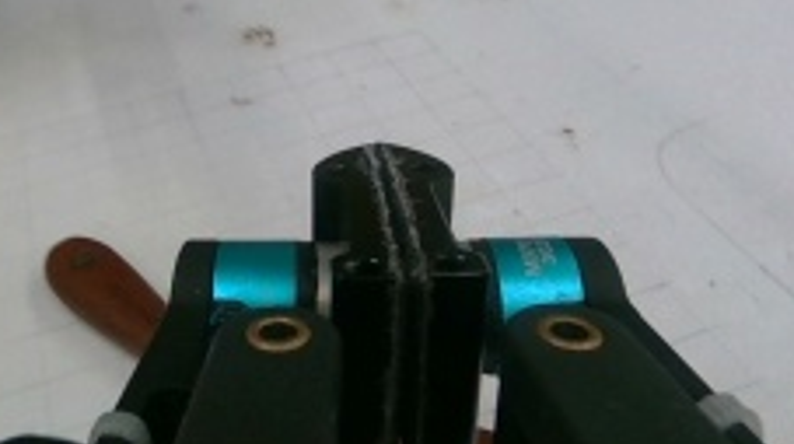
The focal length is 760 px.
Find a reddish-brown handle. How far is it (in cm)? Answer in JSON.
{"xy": [99, 284], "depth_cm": 24.1}
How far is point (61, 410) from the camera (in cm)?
22.3
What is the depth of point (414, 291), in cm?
7.6
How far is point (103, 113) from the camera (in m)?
0.339
